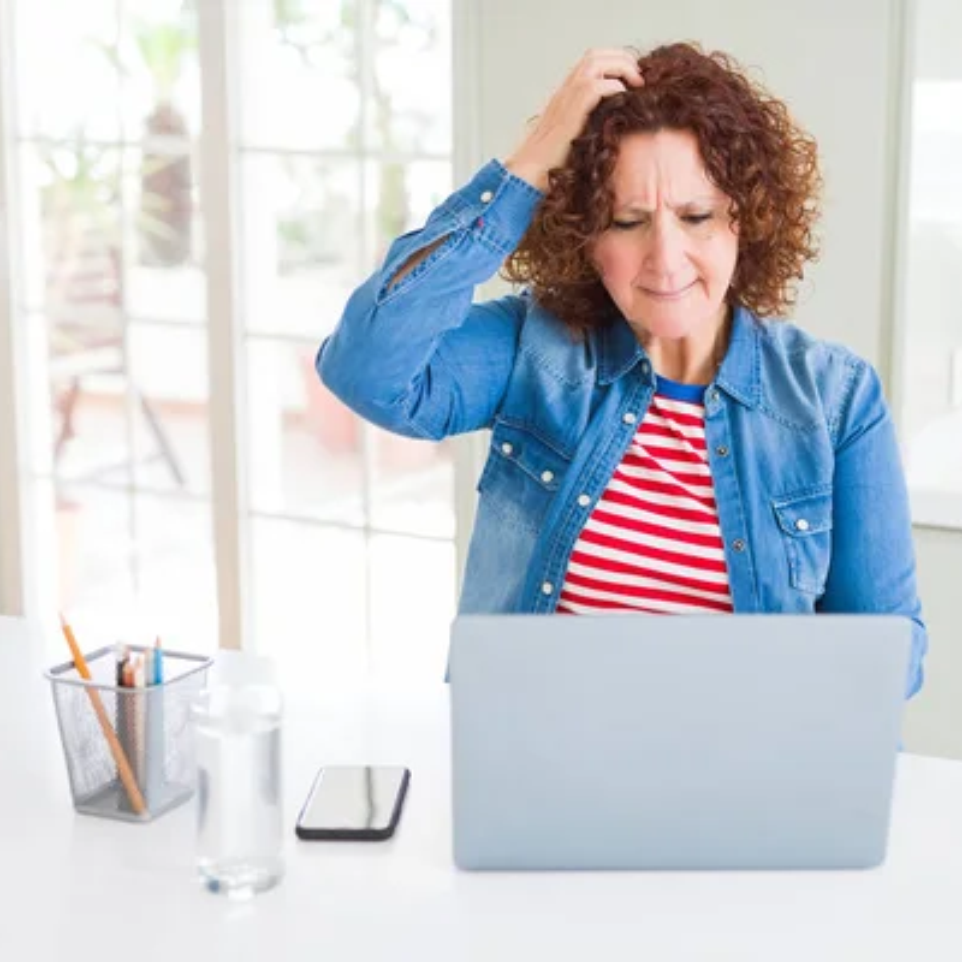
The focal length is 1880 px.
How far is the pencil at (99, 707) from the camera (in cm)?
158.7
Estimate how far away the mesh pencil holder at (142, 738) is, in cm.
160.1
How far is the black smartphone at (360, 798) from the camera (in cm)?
160.1
